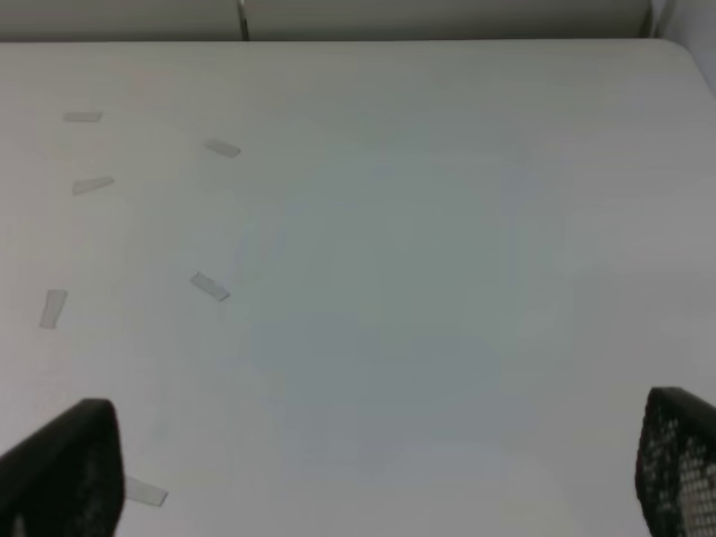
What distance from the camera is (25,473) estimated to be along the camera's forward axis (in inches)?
3.49

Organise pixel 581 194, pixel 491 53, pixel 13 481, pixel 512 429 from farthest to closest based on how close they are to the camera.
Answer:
pixel 491 53 > pixel 581 194 > pixel 512 429 > pixel 13 481

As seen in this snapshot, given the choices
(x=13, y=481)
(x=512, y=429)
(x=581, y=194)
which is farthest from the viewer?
(x=581, y=194)

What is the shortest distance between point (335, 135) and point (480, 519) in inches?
13.16

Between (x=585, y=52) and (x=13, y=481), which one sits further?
(x=585, y=52)

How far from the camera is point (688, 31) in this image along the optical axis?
0.66m

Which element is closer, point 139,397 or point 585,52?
point 139,397

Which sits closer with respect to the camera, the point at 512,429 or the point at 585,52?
the point at 512,429

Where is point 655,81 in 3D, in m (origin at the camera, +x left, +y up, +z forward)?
(-0.270, 0.172, 0.631)

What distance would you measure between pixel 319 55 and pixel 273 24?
0.06 meters

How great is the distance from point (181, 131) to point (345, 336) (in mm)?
251

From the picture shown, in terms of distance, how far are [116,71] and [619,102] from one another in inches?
17.94

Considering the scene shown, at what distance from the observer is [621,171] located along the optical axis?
1.813ft

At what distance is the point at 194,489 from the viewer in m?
0.38

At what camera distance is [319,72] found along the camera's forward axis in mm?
637

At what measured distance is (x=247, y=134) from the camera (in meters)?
0.58

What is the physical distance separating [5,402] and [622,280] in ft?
1.35

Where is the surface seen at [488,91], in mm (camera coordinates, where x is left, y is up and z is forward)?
(-116, 161, 620)

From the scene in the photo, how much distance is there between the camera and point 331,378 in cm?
42.9

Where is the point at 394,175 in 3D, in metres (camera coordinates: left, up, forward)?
(-0.027, 0.076, 0.548)

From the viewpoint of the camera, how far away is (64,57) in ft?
2.12

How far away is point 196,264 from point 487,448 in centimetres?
23.6

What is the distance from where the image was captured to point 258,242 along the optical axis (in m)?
0.50
